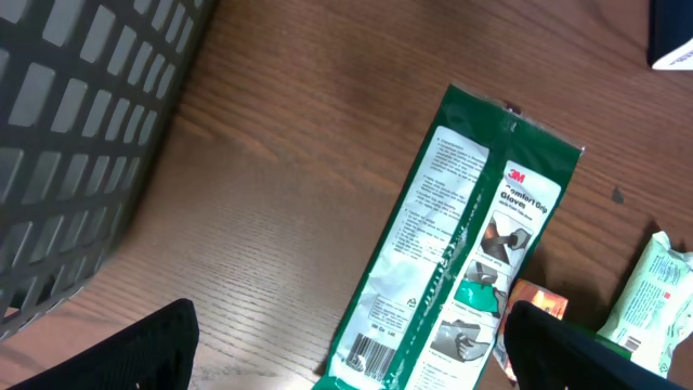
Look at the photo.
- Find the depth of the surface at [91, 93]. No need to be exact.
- 17 cm
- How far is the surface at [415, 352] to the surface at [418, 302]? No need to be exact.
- 4 cm
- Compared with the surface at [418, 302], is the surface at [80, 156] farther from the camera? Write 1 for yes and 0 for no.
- 0
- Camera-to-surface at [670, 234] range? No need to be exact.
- 33 cm
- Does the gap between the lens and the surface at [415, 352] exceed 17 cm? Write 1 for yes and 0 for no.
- 1
